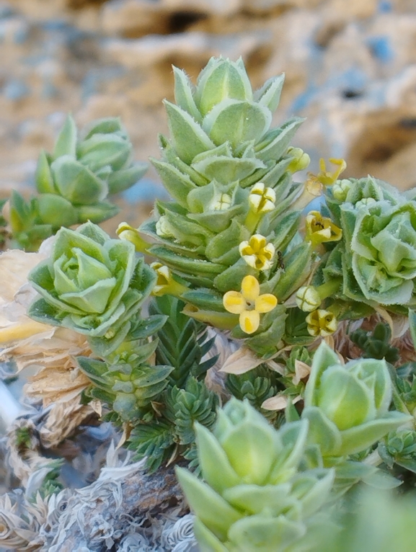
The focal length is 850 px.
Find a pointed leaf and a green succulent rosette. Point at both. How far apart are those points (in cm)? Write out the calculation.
Pointed leaf: at (236, 122), depth: about 8.8 cm
Green succulent rosette: at (230, 198), depth: about 8.9 cm
Difference in the image plane: about 0.8 cm
Depth difference = 8.9 - 8.8 = 0.1 cm
Distance = sqrt(difference in the image plane^2 + depth difference^2) = sqrt(0.8^2 + 0.1^2) = 0.8 cm
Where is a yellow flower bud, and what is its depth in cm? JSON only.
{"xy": [321, 229], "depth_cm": 9.8}
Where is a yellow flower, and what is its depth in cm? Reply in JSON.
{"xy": [249, 303], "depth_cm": 9.2}
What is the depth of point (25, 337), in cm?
9.6
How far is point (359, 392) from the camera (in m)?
0.08
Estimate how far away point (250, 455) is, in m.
0.07
